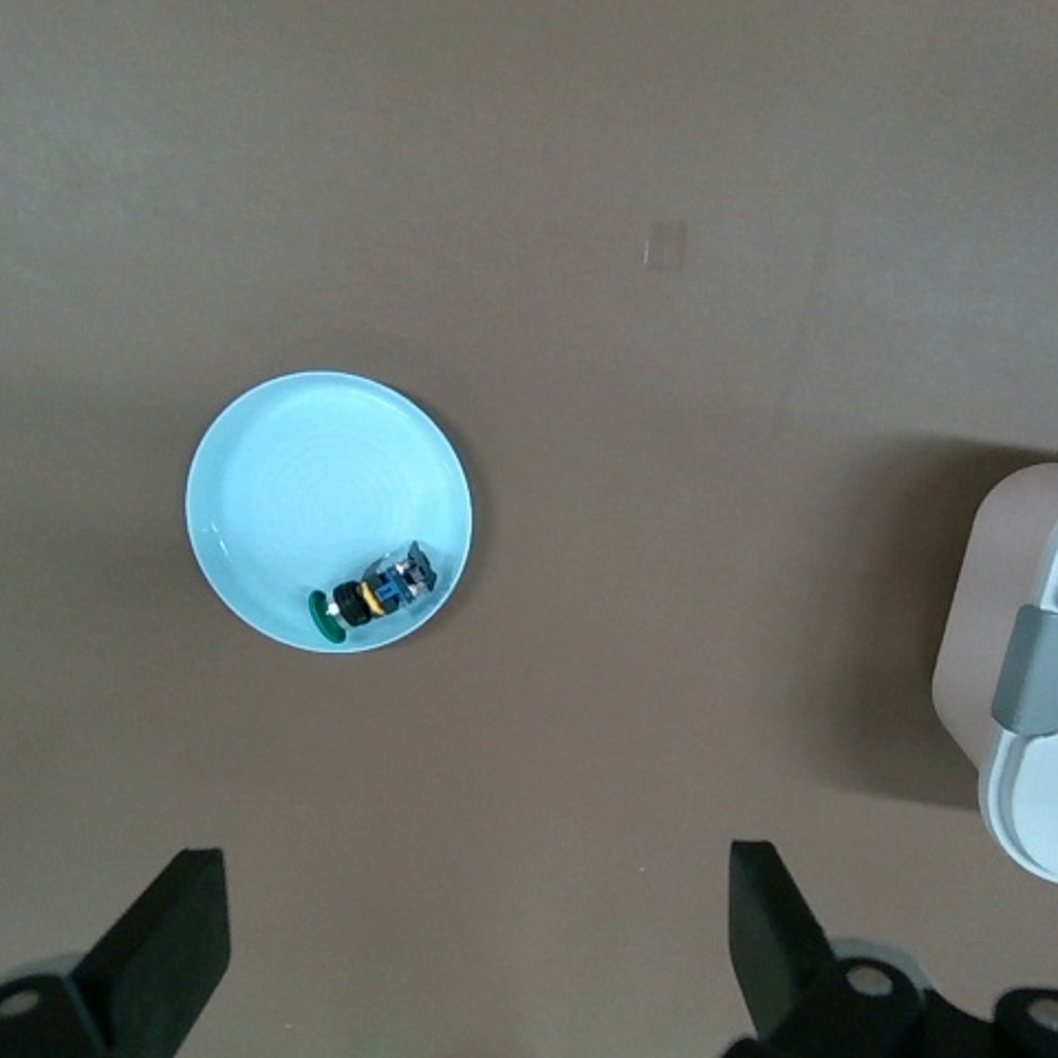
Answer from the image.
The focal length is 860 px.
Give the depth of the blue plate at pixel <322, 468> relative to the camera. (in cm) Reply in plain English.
The blue plate at pixel <322, 468> appears at a camera distance of 56.0 centimeters.
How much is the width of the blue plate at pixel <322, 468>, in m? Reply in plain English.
The true width of the blue plate at pixel <322, 468> is 0.183 meters.
